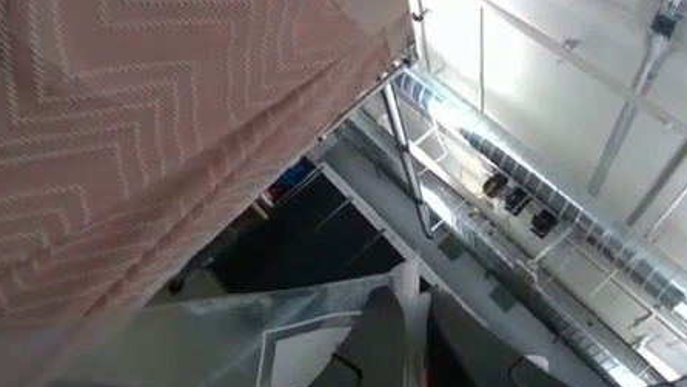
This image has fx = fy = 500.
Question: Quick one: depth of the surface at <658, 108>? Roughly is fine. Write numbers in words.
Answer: two hundred sixty-one centimetres

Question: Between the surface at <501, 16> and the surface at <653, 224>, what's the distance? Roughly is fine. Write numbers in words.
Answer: one hundred seventy-seven centimetres

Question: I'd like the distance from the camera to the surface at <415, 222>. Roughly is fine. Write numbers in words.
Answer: five hundred forty-one centimetres

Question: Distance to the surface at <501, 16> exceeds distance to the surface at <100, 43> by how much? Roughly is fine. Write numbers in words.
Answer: two hundred fifty-seven centimetres

